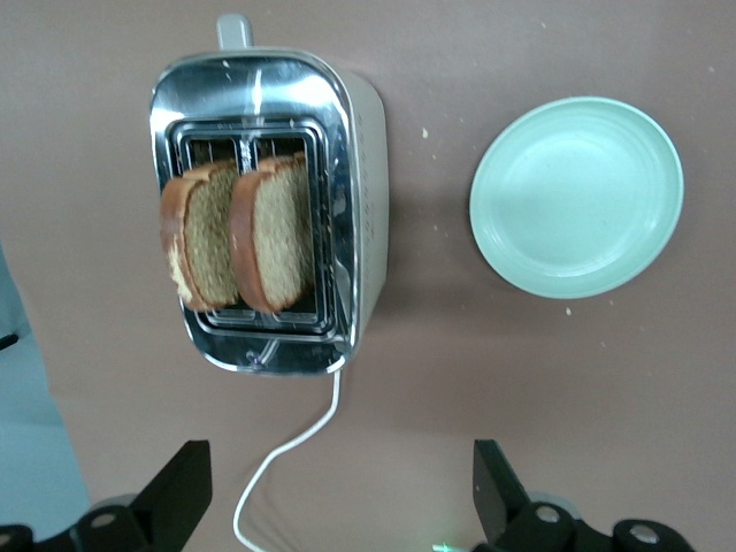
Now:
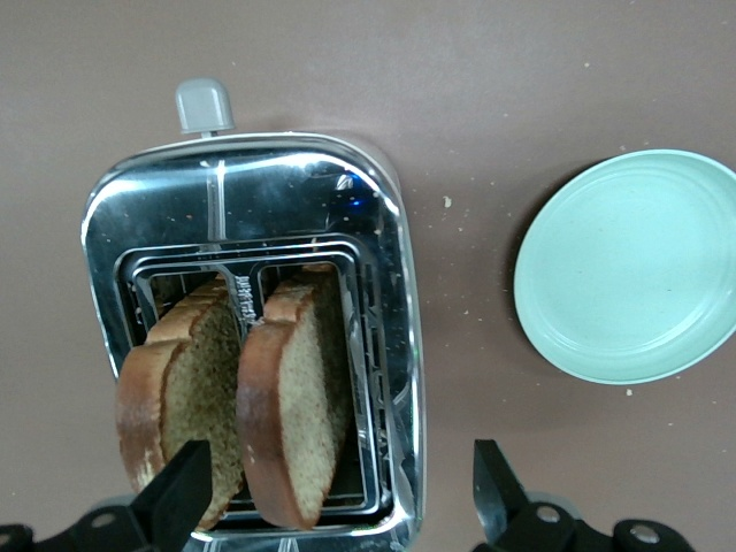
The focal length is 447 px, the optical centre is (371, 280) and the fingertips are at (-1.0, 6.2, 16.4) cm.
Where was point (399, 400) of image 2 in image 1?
[343, 243]
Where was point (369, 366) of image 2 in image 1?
[323, 215]
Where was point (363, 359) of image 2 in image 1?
[319, 208]
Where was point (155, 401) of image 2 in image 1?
[182, 206]
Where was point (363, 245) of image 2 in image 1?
[323, 127]
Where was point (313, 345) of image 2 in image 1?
[287, 196]
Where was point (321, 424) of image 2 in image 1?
[289, 253]
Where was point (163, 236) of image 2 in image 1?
[198, 110]
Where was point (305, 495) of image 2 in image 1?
[269, 286]
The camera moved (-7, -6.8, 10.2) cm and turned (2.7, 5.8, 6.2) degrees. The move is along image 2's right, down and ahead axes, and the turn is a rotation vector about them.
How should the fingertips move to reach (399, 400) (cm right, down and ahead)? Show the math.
Match in image 1: (343, 243)
Lens distortion: small
Without the rotation = (343, 243) rotated by (-2.7, -5.8, -6.2) degrees = (295, 270)
Disparity in y = 270 − 400 = -130 px
Pixels from centre = 270 − 280 = -10 px
Depth = (focal length × move down − pixels from centre × move ahead) ÷ disparity = (447 × (-6.8) − (-10) × 10.2) ÷ (-130) = (-3039.6 − (-102)) ÷ (-130) = -2937.6 ÷ (-130) = 22.6 cm
Right of the camera = (x − centre x) × depth ÷ focal length = (399 − 371) × 22.6 ÷ 447 = 1.4 cm
Down from the camera = (y − centre y) × depth ÷ focal length = (400 − 280) × 22.6 ÷ 447 = 6.1 cm
From the fingertips = (right, down, depth) − fingertips = (1.4, 6.1, 22.6) − (-1.0, 6.2, 16.4) = (2.4, -0.1, 6.2) cm
Would the fingertips close on that exact spot? no
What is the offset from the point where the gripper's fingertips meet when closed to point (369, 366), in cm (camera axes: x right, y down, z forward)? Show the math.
Match in image 1: (323, 215)
Lens distortion: small
Without the rotation = (323, 215) rotated by (-2.7, -5.8, -6.2) degrees = (271, 244)
Disparity in y = 244 − 366 = -122 px
Pixels from centre = 244 − 280 = -36 px
Depth = (focal length × move down − pixels from centre × move ahead) ÷ disparity = (447 × (-6.8) − (-36) × 10.2) ÷ (-122) = (-3039.6 − (-367.2)) ÷ (-122) = -2672.4 ÷ (-122) = 21.9 cm
Right of the camera = (x − centre x) × depth ÷ focal length = (369 − 371) × 21.9 ÷ 447 = -0.1 cm
Down from the camera = (y − centre y) × depth ÷ focal length = (366 − 280) × 21.9 ÷ 447 = 4.2 cm
From the fingertips = (right, down, depth) − fingertips = (-0.1, 4.2, 21.9) − (-1.0, 6.2, 16.4) = (0.9, -2.0, 5.5) cm
Would the fingertips close on that exact spot? no
